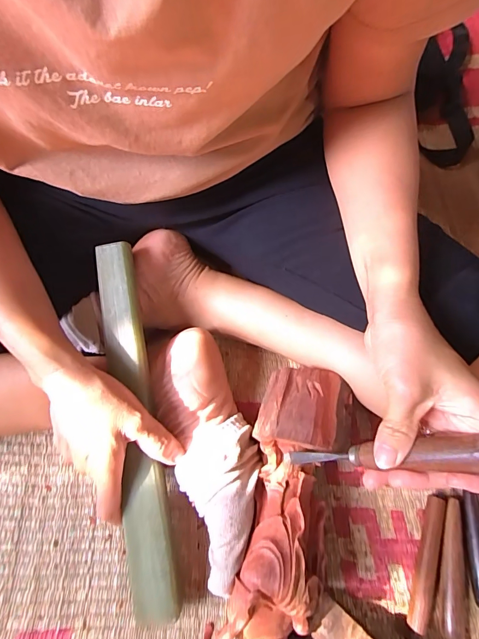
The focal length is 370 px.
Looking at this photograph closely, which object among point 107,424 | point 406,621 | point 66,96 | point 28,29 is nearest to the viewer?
point 28,29

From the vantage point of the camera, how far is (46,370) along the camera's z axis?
11.57 inches

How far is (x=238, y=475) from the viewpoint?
0.319m

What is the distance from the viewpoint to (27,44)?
183 millimetres

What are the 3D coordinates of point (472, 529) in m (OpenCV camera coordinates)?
(0.219, 0.197, 0.348)

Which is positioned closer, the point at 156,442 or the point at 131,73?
the point at 131,73

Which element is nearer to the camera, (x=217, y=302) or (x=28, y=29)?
(x=28, y=29)

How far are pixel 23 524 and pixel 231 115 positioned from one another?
0.397m

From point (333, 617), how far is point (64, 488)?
0.267m

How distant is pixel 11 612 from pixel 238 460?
23.5 cm

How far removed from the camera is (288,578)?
10.91 inches

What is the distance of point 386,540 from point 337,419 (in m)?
0.139

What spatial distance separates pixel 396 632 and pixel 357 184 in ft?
1.279

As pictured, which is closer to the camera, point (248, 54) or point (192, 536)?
point (248, 54)

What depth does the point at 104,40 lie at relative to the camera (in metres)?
0.167

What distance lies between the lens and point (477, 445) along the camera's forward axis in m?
0.215

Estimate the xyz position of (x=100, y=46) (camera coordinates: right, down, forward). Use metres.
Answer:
(-0.066, -0.130, 0.172)

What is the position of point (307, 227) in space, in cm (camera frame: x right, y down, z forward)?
(6.4, -8.6, 34.0)

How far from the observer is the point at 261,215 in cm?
35.3

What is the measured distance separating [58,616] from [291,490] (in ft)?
0.751

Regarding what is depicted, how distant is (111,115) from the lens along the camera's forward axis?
0.750 feet

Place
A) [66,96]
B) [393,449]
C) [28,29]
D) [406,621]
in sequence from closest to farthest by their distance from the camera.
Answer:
[28,29]
[66,96]
[393,449]
[406,621]

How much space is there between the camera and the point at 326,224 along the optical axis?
33.5 centimetres
